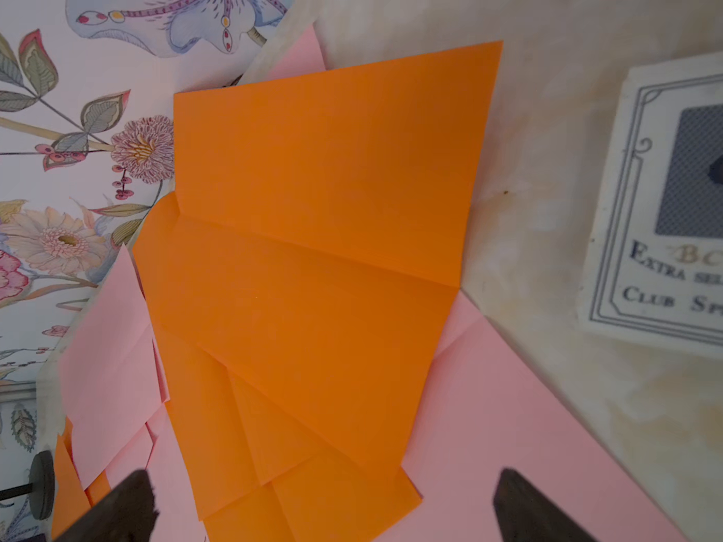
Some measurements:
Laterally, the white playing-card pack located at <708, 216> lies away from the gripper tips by 12.5 centimeters right.
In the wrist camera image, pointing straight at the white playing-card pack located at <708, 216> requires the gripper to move up.
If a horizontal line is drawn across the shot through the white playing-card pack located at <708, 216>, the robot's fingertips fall below it.
